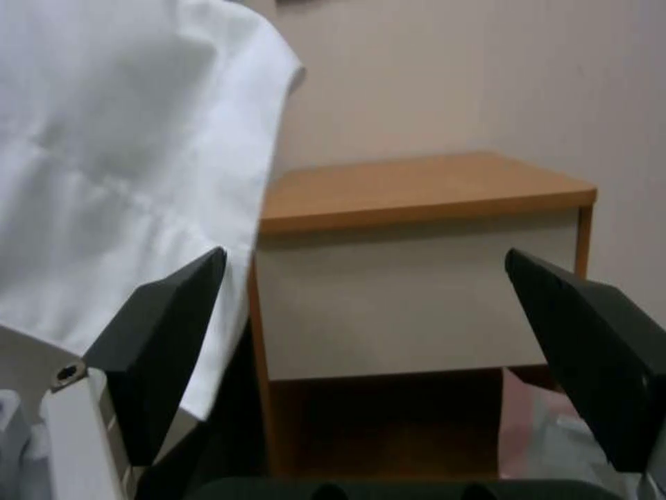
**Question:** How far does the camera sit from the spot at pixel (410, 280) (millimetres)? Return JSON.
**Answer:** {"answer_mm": 381}

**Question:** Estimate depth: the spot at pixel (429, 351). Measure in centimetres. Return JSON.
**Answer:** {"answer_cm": 40.2}

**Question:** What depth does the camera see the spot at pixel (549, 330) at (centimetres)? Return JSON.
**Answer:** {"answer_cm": 10.0}

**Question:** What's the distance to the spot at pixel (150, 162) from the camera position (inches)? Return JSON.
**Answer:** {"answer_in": 4.8}

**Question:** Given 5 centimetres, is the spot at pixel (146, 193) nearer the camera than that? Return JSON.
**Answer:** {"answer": false}

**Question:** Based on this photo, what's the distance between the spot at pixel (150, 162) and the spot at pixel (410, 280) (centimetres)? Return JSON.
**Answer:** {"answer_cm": 30.5}

